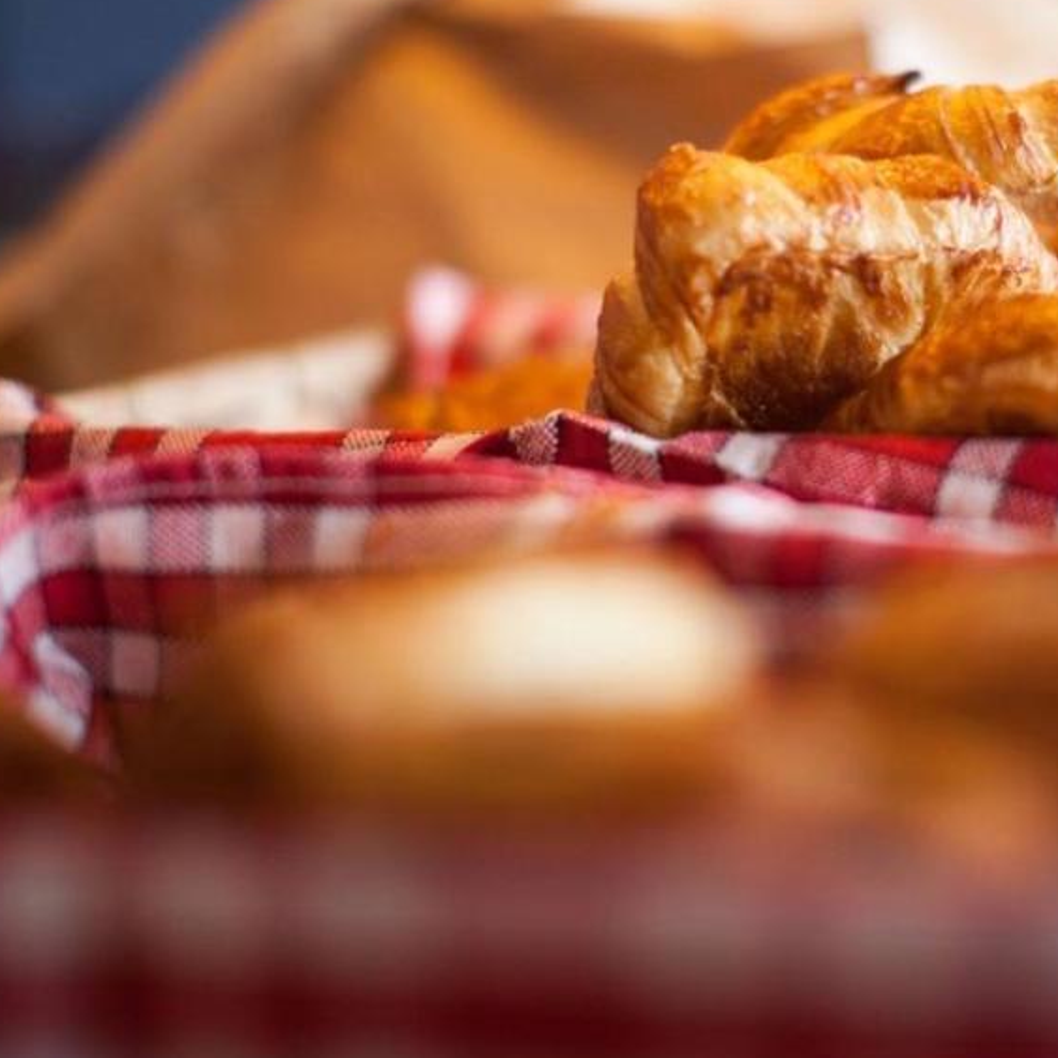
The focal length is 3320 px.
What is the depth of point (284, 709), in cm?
46.5
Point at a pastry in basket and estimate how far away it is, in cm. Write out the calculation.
Location: (465, 692)
Endpoints: (153, 722), (754, 668)
Size in pixels = √((754 − 153)² + (722 − 668)²) = 603 px
Real size ≈ 8.5 cm
Depth = focal length × real size ÷ size in pixels = 3320 × 8.5 ÷ 603 = 46.8 cm
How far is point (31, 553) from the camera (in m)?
0.595
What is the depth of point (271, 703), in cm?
46.7
